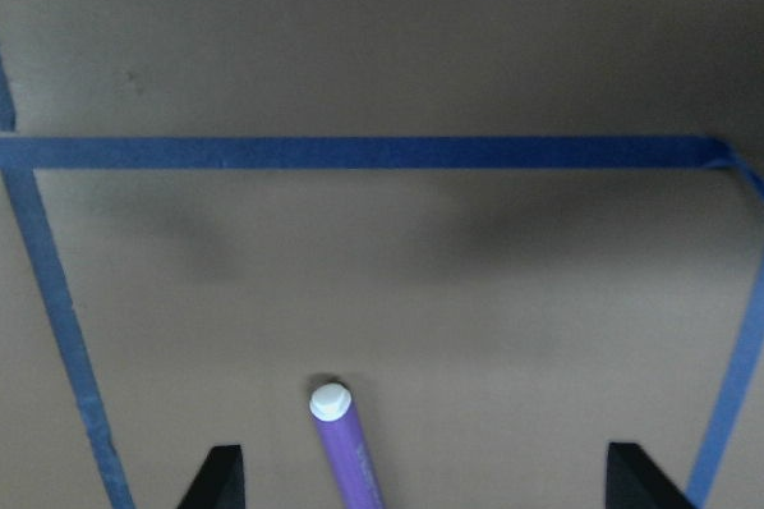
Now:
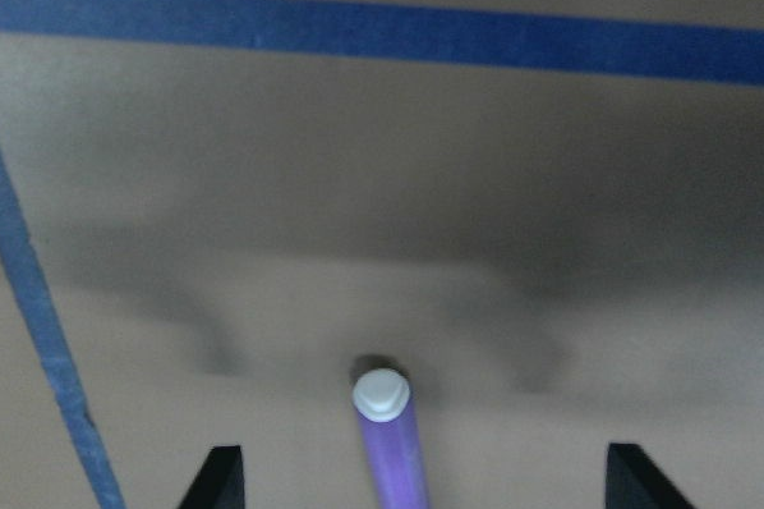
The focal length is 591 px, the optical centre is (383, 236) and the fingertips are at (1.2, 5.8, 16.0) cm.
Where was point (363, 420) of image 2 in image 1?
[319, 421]
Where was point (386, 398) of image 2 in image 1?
[333, 402]
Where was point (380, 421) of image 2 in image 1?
[331, 420]
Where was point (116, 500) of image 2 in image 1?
out of view
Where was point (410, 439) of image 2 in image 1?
[357, 435]
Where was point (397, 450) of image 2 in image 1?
[348, 446]
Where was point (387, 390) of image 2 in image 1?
[334, 397]
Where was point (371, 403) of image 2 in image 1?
[323, 409]
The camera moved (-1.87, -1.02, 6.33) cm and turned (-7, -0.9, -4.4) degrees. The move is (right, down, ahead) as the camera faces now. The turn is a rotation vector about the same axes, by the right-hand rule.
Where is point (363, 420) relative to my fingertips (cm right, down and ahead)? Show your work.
Match in image 1: (319, 421)
Lens distortion: small
With the camera's turn undone = (319, 421) rotated by (7, 0.9, 4.4) degrees = (319, 339)
Disparity in y = 339 - 420 = -81 px
Pixels from centre = 339 - 236 = 103 px
Depth = (focal length * move down - pixels from centre * move ahead) / disparity = (591 * (-1.02) - 103 * 6.33) / (-81) = (-602.82 - 651.99) / (-81) = -1254.81 / (-81) = 15.5 cm
Right of the camera = (x - centre x) * depth / focal length = (363 - 383) * 15.5 / 591 = -0.5 cm
Down from the camera = (y - centre y) * depth / focal length = (420 - 236) * 15.5 / 591 = 4.8 cm
Offset = (right, down, depth) - fingertips = (-0.5, 4.8, 15.5) - (1.2, 5.8, 16.0) = (-1.7, -1.0, -0.5) cm
Is that point where the fingertips would close? maybe
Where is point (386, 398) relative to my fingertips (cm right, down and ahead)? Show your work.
Match in image 1: (333, 402)
Lens distortion: small
With the camera's turn undone = (333, 402) rotated by (7, 0.9, 4.4) degrees = (334, 322)
Disparity in y = 322 - 398 = -76 px
Pixels from centre = 322 - 236 = 86 px
Depth = (focal length * move down - pixels from centre * move ahead) / disparity = (591 * (-1.02) - 86 * 6.33) / (-76) = (-602.82 - 544.38) / (-76) = -1147.2 / (-76) = 15.1 cm
Right of the camera = (x - centre x) * depth / focal length = (386 - 383) * 15.1 / 591 = 0.1 cm
Down from the camera = (y - centre y) * depth / focal length = (398 - 236) * 15.1 / 591 = 4.1 cm
Offset = (right, down, depth) - fingertips = (0.1, 4.1, 15.1) - (1.2, 5.8, 16.0) = (-1.1, -1.7, -0.9) cm
Is that point where the fingertips would close? maybe
